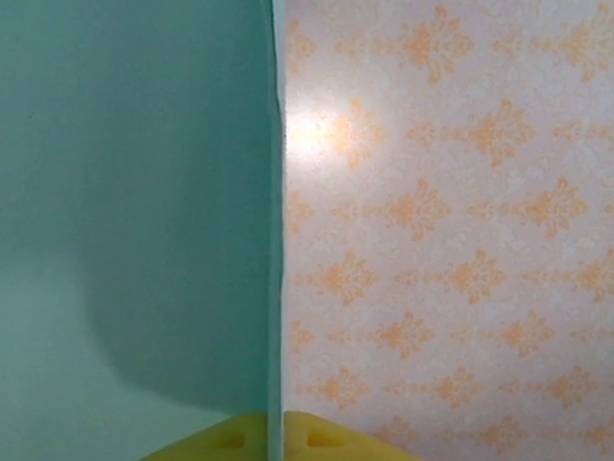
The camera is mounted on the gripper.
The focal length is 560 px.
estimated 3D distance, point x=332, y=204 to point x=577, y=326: 0.290 m.
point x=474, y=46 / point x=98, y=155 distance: 0.378 m.
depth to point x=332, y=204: 0.502 m.
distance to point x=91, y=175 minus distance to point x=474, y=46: -0.305 m.
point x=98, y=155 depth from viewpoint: 0.136 m.
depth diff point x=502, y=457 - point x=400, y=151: 0.183 m.
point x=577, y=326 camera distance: 0.577 m.
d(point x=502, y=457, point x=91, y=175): 0.662 m.
